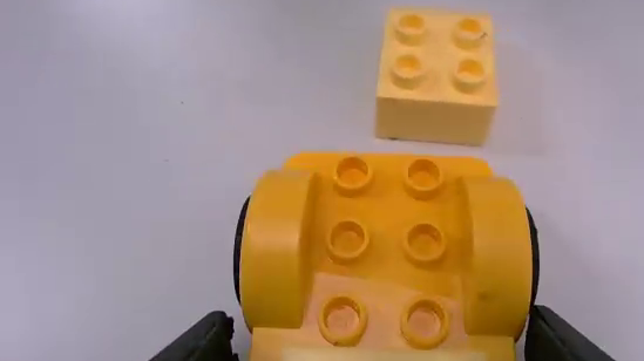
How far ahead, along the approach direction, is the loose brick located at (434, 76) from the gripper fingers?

5.3 cm

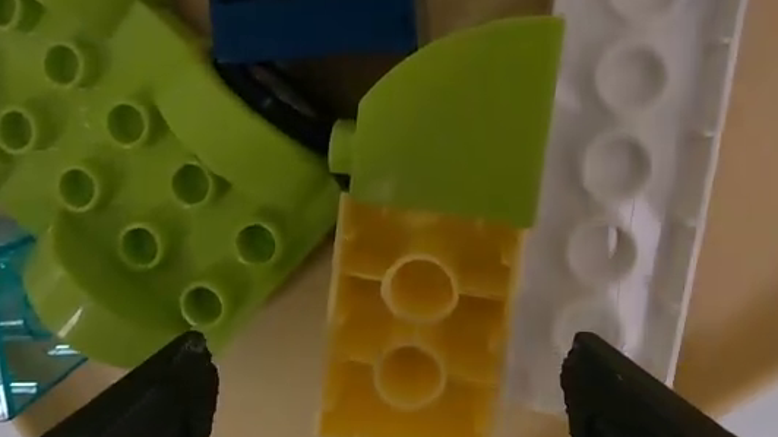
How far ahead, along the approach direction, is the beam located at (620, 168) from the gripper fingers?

2.3 cm

